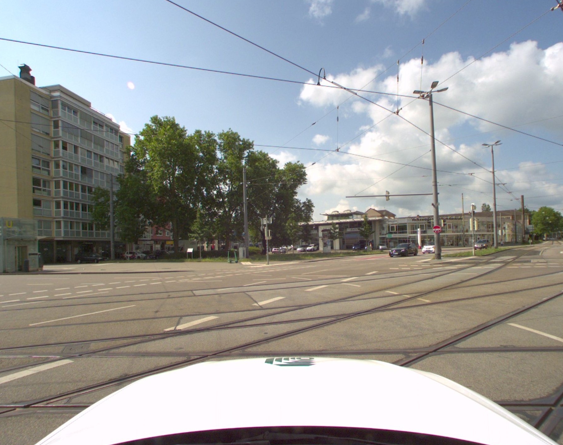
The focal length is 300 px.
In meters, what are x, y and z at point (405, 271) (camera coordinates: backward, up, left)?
(-15.04, -2.50, -6.31)

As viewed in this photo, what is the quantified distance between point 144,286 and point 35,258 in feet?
64.4

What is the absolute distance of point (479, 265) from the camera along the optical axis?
1764cm

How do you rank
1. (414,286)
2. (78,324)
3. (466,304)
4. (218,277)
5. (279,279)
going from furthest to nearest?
(218,277)
(279,279)
(414,286)
(466,304)
(78,324)

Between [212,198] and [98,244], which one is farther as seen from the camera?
[98,244]

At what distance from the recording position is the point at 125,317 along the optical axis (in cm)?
683

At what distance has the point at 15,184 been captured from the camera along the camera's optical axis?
37141mm

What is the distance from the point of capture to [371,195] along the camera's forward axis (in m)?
28.0

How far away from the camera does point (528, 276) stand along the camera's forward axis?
11.8m

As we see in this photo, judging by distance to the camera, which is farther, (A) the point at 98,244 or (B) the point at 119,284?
(A) the point at 98,244

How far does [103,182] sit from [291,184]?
30.6m

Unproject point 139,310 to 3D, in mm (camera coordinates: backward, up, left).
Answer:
(-7579, -2226, 3606)

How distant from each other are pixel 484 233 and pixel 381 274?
73.3 meters

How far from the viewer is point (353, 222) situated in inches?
2876

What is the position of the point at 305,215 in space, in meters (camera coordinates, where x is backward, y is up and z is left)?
(-55.04, 1.20, -4.50)

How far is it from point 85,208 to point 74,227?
3519 millimetres

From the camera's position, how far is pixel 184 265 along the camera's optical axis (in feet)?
95.3

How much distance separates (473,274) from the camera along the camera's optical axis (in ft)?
42.4

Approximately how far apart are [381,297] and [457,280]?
4.87 meters

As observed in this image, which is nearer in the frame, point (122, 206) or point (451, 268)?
point (451, 268)

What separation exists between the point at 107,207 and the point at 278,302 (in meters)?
39.8

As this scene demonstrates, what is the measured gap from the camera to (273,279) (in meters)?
13.6

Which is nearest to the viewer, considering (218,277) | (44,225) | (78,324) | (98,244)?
(78,324)
